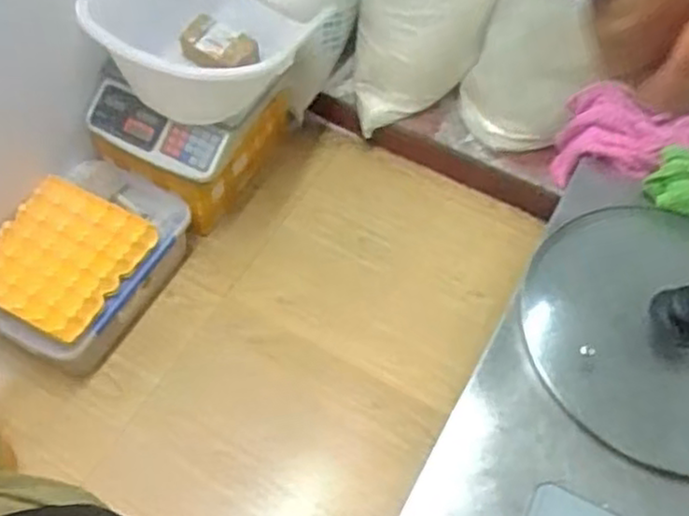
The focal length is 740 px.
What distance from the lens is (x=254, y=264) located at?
65.21 inches

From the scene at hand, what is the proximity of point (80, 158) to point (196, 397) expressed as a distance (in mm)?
565

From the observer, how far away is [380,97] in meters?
1.717

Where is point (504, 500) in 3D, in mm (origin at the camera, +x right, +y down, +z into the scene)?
(134, 205, 638)

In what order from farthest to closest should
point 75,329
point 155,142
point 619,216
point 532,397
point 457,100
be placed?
point 457,100
point 155,142
point 75,329
point 619,216
point 532,397

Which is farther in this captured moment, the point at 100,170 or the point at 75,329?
the point at 100,170

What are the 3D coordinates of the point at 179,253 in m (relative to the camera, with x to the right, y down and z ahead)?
(-0.368, -0.011, 1.629)

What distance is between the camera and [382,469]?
143.3 cm

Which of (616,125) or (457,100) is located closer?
(616,125)

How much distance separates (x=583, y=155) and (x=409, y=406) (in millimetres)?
793

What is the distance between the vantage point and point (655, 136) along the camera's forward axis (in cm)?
84.4

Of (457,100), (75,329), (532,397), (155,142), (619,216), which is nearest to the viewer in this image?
(532,397)

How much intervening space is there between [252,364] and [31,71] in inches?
28.30

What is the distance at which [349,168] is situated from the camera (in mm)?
1776

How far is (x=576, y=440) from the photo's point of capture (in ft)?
2.175

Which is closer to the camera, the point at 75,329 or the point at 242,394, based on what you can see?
the point at 75,329

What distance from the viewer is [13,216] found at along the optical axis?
1478mm

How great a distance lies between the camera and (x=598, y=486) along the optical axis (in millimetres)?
639

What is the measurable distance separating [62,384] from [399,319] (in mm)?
722

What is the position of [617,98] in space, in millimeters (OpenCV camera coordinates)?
(306, -180, 856)

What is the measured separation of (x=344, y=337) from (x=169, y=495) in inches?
18.86

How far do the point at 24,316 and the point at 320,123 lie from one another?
0.829m

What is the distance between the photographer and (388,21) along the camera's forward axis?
1603 millimetres
